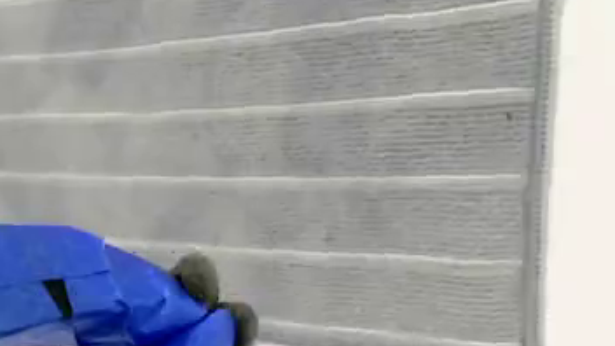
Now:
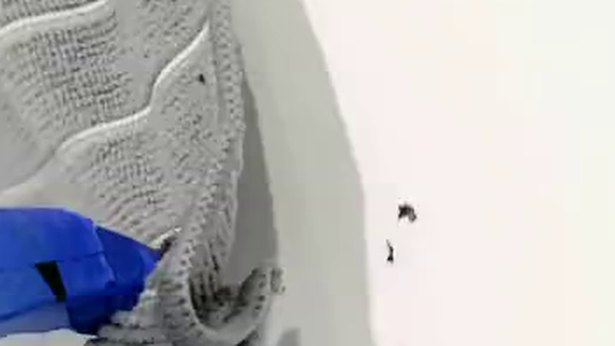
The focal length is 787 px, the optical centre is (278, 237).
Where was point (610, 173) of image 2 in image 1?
out of view
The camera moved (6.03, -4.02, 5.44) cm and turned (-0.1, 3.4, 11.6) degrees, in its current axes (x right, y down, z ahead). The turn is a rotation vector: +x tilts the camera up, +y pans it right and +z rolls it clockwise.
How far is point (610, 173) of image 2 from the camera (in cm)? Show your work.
Same point in image 1: out of view, so can't triangulate
Estimated depth ~ 13.5 cm
